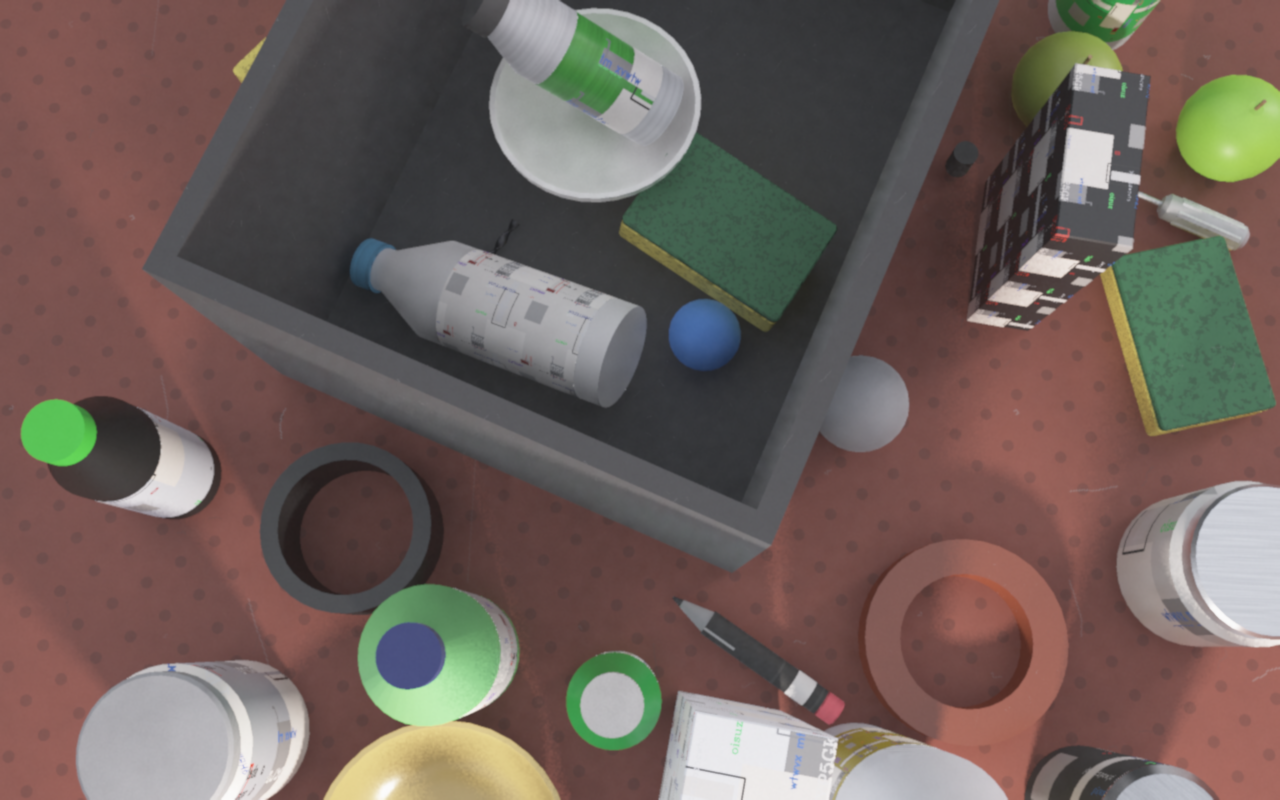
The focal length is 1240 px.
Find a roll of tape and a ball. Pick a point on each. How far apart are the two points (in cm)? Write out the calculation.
Roll of tape: pixel (294, 507), depth: about 72.3 cm
Ball: pixel (866, 406), depth: about 70.3 cm
Difference across the image: about 33.4 cm
Depth difference = 72.3 - 70.3 = 2.0 cm
Total distance = sqrt(difference across the image^2 + depth difference^2) = sqrt(33.4^2 + 2.0^2) = 33.5 cm
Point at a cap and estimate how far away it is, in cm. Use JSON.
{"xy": [961, 159], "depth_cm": 76.7}
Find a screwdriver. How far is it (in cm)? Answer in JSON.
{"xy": [1199, 220], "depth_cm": 76.7}
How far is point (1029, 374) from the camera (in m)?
0.765
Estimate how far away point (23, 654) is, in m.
0.731
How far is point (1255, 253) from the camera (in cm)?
78.0
